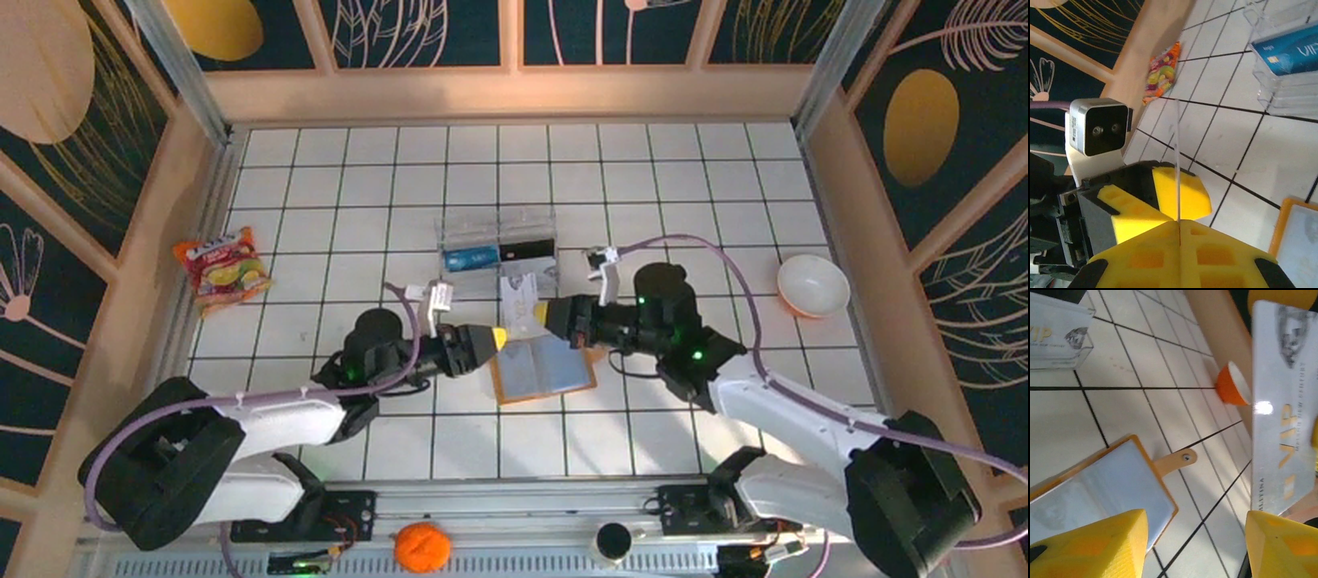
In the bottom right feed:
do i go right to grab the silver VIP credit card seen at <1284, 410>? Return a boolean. true
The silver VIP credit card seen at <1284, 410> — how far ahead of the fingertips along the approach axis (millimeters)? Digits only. 21
